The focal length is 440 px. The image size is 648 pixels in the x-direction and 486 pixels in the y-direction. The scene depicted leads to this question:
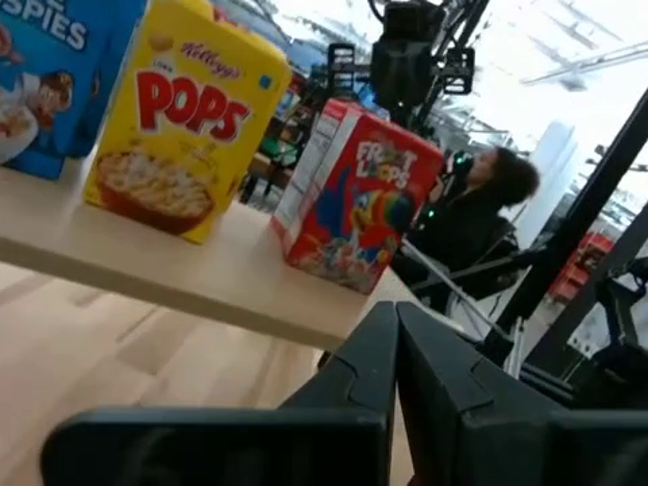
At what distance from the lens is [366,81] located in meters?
0.553

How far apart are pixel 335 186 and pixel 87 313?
0.270 meters

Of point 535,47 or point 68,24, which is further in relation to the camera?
point 535,47

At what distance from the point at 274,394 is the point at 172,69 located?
31.4cm

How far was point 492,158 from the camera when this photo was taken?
6.000 ft

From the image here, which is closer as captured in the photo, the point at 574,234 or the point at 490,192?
the point at 574,234

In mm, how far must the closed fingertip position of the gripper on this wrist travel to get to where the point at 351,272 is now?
225

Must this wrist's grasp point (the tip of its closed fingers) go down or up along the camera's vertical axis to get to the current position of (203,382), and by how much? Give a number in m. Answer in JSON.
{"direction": "down", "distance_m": 0.107}

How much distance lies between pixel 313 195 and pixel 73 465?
0.289 meters

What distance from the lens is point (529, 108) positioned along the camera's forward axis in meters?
4.062

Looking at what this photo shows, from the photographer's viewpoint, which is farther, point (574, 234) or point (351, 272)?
point (574, 234)

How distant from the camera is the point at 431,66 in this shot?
1.761 ft

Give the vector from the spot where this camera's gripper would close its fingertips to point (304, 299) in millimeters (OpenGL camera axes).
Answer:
(-31, -16, -176)

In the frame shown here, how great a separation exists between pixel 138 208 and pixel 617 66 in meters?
4.466

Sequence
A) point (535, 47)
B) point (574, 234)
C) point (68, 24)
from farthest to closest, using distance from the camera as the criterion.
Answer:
point (535, 47)
point (574, 234)
point (68, 24)

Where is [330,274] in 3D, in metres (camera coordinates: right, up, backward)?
(0.005, -0.024, -0.333)

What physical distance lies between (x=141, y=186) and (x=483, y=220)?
1827mm

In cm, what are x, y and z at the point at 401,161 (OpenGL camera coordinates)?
(5.6, 5.8, -31.1)

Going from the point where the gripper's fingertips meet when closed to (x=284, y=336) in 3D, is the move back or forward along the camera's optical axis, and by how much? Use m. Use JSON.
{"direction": "forward", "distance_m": 0.139}

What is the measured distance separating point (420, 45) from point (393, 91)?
0.282 ft

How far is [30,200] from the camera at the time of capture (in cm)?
23.5

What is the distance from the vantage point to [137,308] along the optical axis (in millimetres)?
462

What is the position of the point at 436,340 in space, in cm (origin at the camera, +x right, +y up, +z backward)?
(2.1, -1.8, -8.0)

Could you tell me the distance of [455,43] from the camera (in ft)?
1.804

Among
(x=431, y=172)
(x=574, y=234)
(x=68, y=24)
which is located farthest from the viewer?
(x=574, y=234)

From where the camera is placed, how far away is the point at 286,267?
32.0cm

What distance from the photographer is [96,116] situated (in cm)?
30.7
